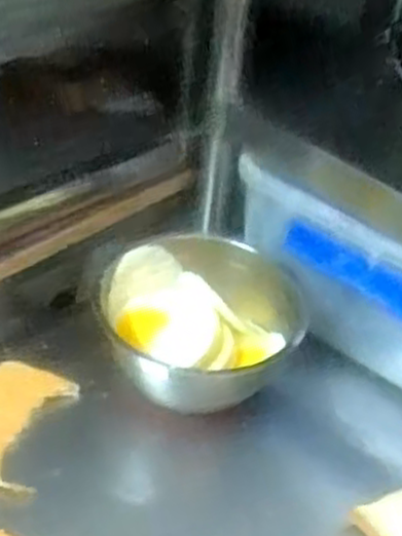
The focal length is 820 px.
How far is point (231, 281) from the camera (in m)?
0.66
